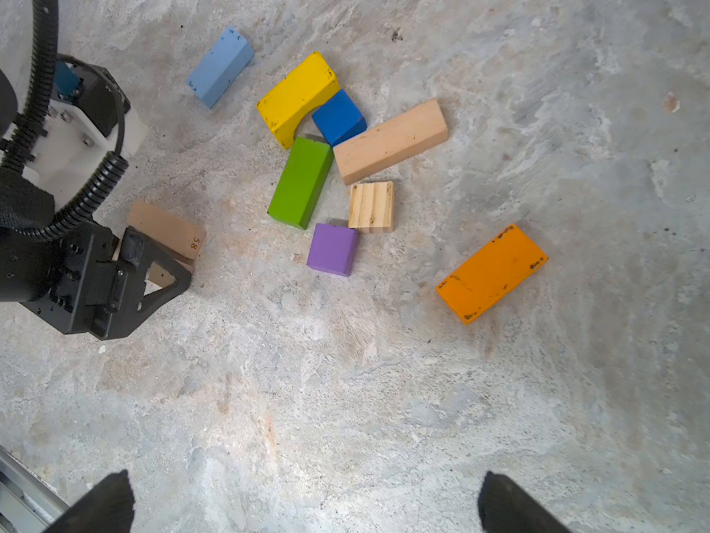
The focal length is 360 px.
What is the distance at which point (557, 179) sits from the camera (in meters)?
0.25

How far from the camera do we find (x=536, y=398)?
22.5cm

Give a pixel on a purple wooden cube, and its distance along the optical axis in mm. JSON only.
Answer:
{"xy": [333, 249], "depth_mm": 252}

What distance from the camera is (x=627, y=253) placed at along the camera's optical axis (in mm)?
232

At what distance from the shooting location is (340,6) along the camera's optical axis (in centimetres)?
30.8

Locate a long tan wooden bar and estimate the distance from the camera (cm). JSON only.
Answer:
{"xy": [389, 140], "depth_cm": 26.0}

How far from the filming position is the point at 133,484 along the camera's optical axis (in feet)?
0.86

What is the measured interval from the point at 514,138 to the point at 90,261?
10.85 inches

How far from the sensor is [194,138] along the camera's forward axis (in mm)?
316

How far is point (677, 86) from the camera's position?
24.5 cm

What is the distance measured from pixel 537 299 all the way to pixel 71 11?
0.55 m

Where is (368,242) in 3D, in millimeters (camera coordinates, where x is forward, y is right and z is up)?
(264, 7, 14)

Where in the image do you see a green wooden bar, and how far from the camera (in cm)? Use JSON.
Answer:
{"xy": [301, 182], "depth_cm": 26.8}

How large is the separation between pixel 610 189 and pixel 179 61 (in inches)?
14.35

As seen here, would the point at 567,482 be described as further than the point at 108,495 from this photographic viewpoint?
Yes

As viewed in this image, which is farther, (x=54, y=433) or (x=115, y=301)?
(x=54, y=433)

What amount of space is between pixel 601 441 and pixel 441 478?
0.291 ft

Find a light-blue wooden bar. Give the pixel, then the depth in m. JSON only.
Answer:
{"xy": [220, 66], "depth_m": 0.306}

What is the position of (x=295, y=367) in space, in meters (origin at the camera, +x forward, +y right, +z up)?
(0.257, -0.046, -0.071)

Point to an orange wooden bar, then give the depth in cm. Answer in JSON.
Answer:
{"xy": [492, 273], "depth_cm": 23.0}

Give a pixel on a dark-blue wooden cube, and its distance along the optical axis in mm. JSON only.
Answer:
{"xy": [339, 115], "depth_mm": 271}

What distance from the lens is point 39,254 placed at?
0.590 ft

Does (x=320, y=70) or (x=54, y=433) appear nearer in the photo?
(x=320, y=70)
